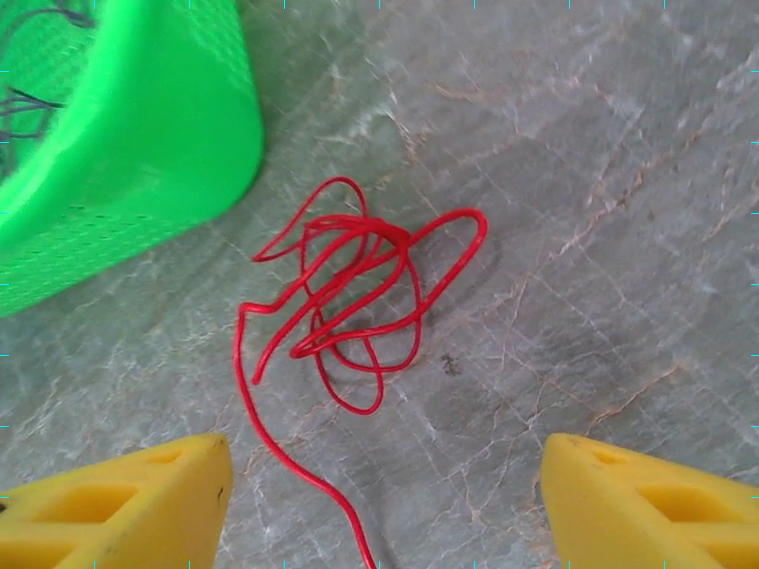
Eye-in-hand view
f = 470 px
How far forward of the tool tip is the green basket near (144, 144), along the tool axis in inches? The green basket near (144, 144) is 2.6 inches ahead.
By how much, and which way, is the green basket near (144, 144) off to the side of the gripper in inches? 2.7 inches left to line up with the green basket near (144, 144).
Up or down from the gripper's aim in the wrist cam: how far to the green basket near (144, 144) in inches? 2.0 inches up in the wrist view.
